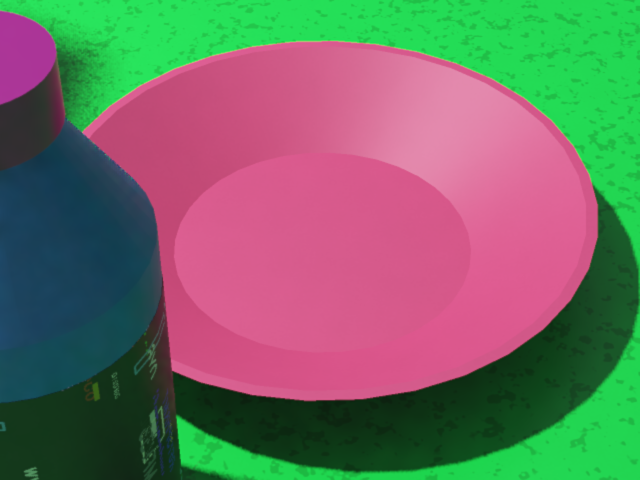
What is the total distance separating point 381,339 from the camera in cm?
37.6

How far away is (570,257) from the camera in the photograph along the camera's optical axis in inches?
14.76

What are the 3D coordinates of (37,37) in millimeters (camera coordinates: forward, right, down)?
(250, -48, -34)

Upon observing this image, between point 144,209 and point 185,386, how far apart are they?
0.343 feet

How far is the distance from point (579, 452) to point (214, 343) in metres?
0.093

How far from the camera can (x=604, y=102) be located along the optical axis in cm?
45.8

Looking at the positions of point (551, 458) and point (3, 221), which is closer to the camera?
point (3, 221)

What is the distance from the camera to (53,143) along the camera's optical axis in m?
0.253

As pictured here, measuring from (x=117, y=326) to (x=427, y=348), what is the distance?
12.0 centimetres

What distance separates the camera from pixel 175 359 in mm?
347

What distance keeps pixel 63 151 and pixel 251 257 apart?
0.148 metres

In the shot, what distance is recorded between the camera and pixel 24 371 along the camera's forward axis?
25.6 centimetres

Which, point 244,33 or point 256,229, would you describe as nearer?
point 256,229

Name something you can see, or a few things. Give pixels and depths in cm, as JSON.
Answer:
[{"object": "plate", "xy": [350, 216], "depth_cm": 41.1}]

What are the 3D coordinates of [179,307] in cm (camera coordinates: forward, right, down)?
(38.0, -3.6, 1.7)

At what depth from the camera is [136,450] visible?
287mm

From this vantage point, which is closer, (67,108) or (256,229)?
(256,229)

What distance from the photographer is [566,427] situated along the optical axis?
1.178ft
